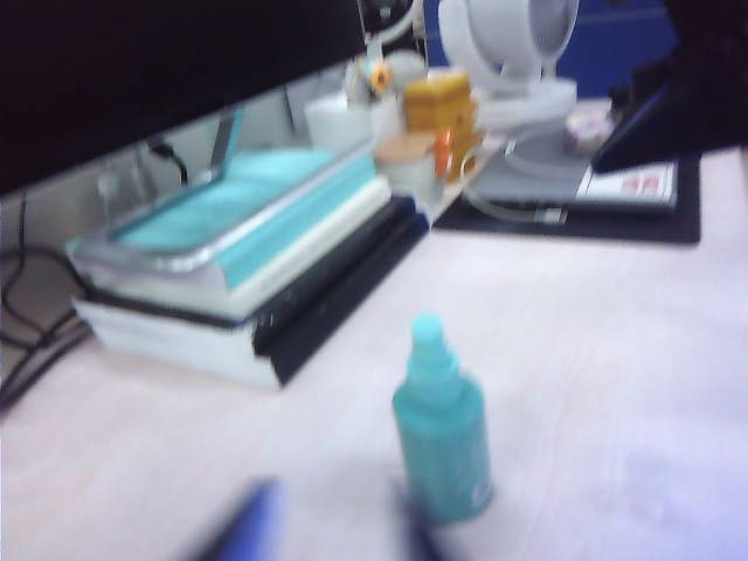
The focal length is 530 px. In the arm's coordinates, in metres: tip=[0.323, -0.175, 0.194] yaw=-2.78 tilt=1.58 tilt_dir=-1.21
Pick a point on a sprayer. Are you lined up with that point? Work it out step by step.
Sprayer: at (443, 427)
Spot straight below the gripper: below the image
Gap right in the image ~ 0.013 m
Gap up in the image ~ 0.122 m
Image right, in the arm's axes = (cos(yaw), sin(yaw)) = (cos(-2.78), sin(-2.78)) = (-0.935, -0.354)
Image up, in the arm's axes = (-sin(yaw), cos(yaw)) = (0.354, -0.935)
Move = gap right * image right + gap up * image up = 0.013 * (-0.935, -0.354) + 0.122 * (0.354, -0.935) = (0.031, -0.119) m
New position = tip + move = (0.323, -0.175) + (0.031, -0.119) = (0.354, -0.294) m
Distance to move = sqrt(0.031**2 + (-0.119)**2) = 0.123 m
Lined up (within 0.02 m)? 0.123 >= 0.02, so no
